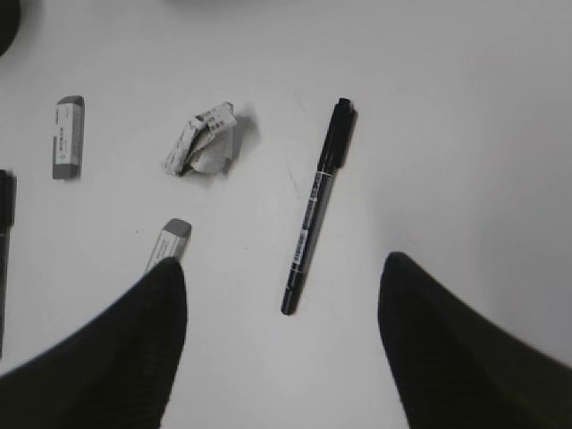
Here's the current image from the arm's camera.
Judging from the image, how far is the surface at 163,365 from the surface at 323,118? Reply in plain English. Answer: From the surface at 163,365 to the surface at 323,118 it is 21.2 centimeters.
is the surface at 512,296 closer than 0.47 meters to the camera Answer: yes
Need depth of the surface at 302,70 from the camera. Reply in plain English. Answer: The distance from the camera to the surface at 302,70 is 29.5 centimeters.
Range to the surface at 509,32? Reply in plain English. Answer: The surface at 509,32 lies at roughly 26.5 centimeters from the camera.
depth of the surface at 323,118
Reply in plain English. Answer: The surface at 323,118 has a depth from the camera of 28.7 centimeters.
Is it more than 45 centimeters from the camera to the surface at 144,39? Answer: no
